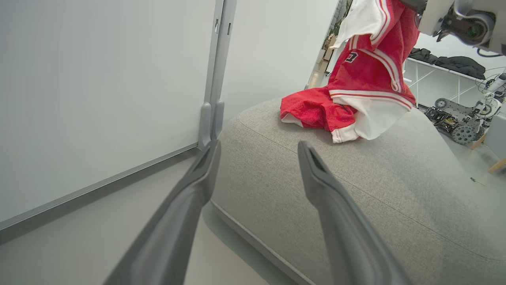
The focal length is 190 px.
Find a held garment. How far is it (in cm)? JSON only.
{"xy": [375, 59], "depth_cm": 34.8}
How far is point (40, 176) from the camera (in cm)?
37.0
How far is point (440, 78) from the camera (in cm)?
287.4
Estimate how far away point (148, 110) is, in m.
0.510
